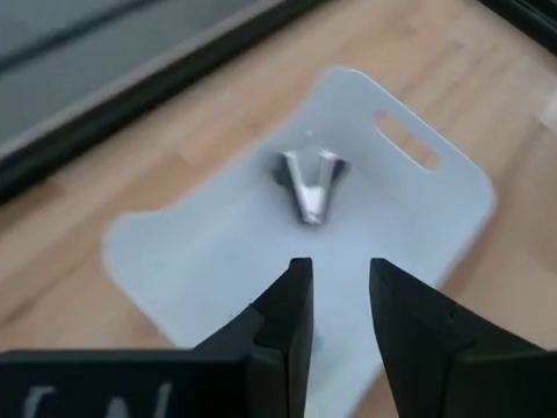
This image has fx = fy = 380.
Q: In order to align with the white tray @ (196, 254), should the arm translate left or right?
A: It's left for the white tray @ (196, 254).
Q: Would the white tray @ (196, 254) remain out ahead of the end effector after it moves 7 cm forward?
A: Yes.
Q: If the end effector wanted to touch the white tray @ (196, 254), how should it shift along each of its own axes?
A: The gripper should go 8.8 cm left, 5.9 cm down and 13.5 cm forward.
